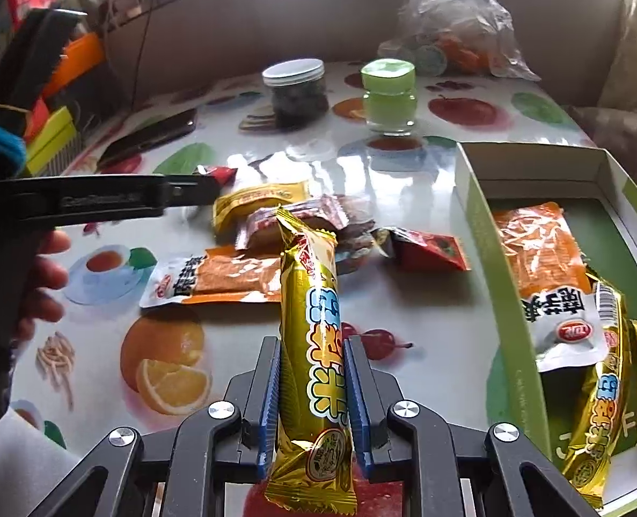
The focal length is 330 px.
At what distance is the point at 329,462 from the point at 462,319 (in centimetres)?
11.5

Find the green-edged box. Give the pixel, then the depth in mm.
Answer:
(482, 239), 182 mm

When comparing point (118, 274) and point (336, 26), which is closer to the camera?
point (118, 274)

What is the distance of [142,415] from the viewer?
0.517ft

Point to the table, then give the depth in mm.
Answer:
[423, 303], 179 mm

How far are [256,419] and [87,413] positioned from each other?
0.172 m

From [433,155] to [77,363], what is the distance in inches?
13.29

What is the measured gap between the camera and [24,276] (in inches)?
4.41

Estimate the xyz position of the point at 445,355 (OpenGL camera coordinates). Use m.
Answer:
(0.066, -0.050, -0.157)

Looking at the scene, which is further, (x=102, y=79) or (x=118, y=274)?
(x=102, y=79)

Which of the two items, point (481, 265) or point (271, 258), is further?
point (271, 258)

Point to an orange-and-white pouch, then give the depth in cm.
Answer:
(546, 282), 15.3 cm

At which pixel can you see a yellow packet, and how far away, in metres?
(256, 204), 0.236 metres

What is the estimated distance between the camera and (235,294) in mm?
196

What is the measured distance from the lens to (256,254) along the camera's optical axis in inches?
8.61

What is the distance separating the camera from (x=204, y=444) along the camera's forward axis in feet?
0.206

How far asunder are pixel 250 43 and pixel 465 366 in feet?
2.056

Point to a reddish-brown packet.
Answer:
(308, 218)

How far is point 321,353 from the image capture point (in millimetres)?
105

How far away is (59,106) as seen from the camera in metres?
0.445

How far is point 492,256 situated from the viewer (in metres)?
0.166

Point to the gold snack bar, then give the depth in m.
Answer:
(313, 368), 0.102 m

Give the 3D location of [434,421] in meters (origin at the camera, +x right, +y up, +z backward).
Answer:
(0.029, -0.040, -0.071)
